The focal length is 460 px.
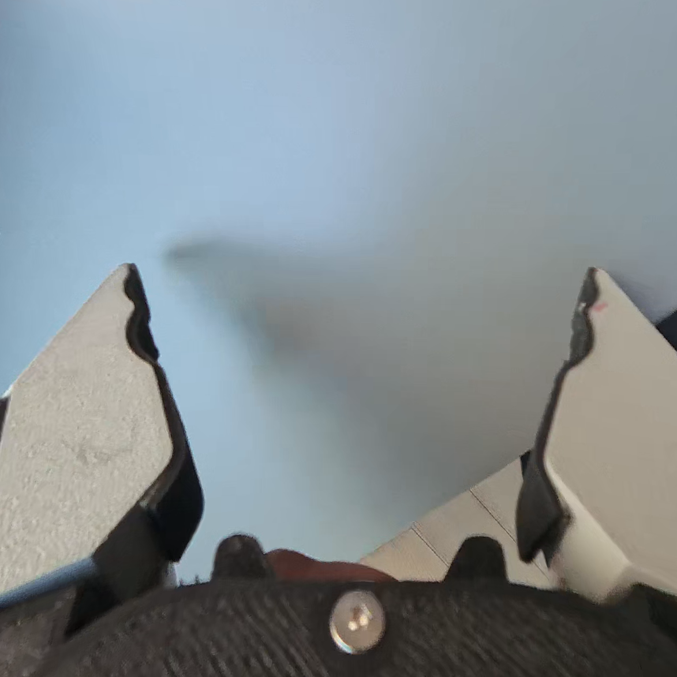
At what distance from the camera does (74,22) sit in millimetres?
133

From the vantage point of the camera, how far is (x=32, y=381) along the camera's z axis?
0.089m

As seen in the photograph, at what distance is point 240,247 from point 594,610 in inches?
5.11

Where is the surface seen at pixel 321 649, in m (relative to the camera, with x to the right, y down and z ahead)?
(-0.002, 0.031, 0.051)

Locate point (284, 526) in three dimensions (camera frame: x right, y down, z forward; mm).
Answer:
(-20, 70, 187)

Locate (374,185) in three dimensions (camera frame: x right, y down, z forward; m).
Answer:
(0.011, -0.048, 0.139)

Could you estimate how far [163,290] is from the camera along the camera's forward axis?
0.159m

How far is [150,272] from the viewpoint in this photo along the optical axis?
15.7 centimetres

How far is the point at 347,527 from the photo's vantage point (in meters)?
0.184

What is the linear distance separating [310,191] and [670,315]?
0.120 meters

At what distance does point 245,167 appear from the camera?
0.465 feet

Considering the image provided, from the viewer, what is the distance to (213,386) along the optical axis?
0.557 ft

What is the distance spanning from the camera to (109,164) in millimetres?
146

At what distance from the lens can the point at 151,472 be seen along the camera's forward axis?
0.239 feet
